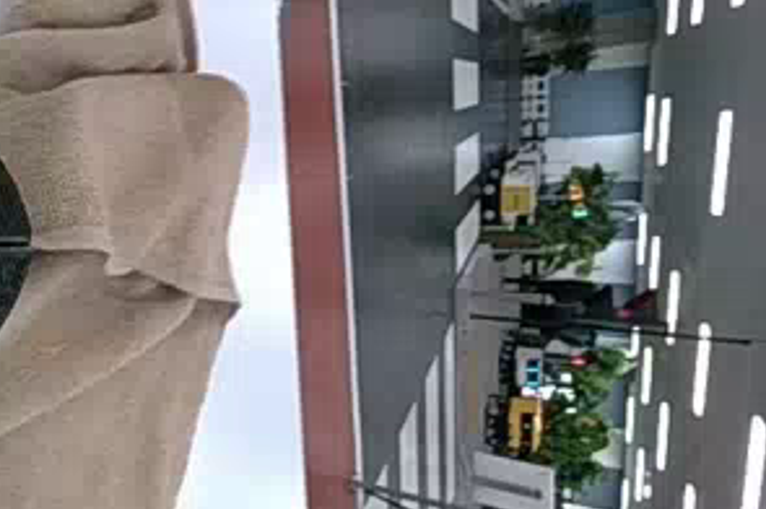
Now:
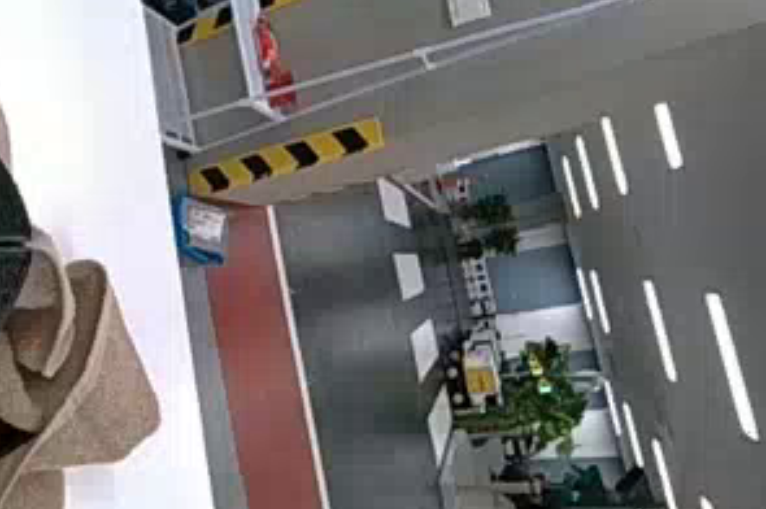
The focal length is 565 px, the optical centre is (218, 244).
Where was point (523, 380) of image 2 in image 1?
[559, 204]
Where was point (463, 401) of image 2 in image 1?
[494, 217]
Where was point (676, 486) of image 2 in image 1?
[682, 311]
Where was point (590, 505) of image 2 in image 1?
[593, 317]
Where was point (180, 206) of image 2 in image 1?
out of view
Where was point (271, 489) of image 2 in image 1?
[302, 270]
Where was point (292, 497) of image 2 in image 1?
[320, 279]
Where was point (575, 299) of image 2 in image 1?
[636, 128]
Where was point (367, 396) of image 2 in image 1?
[402, 200]
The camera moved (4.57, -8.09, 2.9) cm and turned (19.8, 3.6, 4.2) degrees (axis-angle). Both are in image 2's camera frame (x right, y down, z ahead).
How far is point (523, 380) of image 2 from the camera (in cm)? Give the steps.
Same point in image 1: (559, 204)
Lens distortion: small
Without the rotation = (559, 204) rotated by (-19.8, -3.6, -4.2) degrees = (524, 377)
Disparity in y = 377 − 380 = -3 px, too small to triangulate
Depth ≈ 853.1 cm
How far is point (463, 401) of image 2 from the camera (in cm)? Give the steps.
Same point in image 1: (494, 217)
Lens distortion: small
Without the rotation = (494, 217) rotated by (-19.8, -3.6, -4.2) degrees = (465, 396)
Disparity in y = 396 − 401 = -5 px, too small to triangulate
Depth ≈ 810.2 cm
